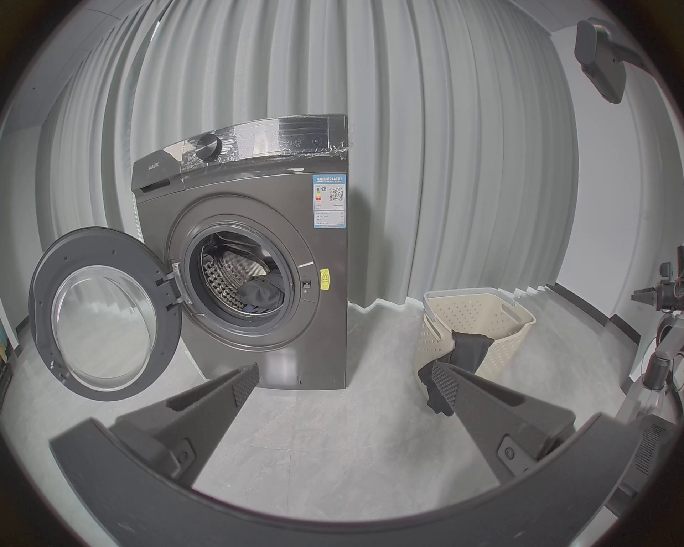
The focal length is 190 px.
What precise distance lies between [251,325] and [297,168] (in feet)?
1.46

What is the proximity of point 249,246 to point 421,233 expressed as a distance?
2.972 feet

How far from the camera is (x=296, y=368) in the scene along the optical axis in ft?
1.85

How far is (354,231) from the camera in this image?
0.96 meters

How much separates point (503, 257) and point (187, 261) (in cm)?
172.8

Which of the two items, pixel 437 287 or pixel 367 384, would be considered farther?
pixel 437 287

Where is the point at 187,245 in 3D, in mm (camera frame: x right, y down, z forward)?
(-396, -70, 390)

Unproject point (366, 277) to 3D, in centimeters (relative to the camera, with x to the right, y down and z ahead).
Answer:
(13.9, 3.1, 103.7)

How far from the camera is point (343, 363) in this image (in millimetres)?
560

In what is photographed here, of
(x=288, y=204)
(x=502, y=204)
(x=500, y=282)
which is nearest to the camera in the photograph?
(x=288, y=204)

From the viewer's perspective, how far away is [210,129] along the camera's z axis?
66.2 centimetres

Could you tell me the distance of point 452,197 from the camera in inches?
37.37

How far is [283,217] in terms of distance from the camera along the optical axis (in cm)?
37.7

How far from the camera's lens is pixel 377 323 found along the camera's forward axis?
1.02 m

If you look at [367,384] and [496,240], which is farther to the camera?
[496,240]

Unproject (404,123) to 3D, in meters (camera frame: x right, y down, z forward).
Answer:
(0.320, -0.753, 0.748)

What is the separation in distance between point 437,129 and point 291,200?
0.94 m

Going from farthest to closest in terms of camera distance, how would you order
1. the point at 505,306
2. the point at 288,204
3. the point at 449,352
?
1. the point at 505,306
2. the point at 449,352
3. the point at 288,204

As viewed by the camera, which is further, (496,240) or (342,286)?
(496,240)

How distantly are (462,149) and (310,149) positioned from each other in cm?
100.3

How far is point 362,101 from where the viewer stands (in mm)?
688

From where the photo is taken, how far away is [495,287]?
46.41 inches

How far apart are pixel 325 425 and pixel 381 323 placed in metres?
0.63
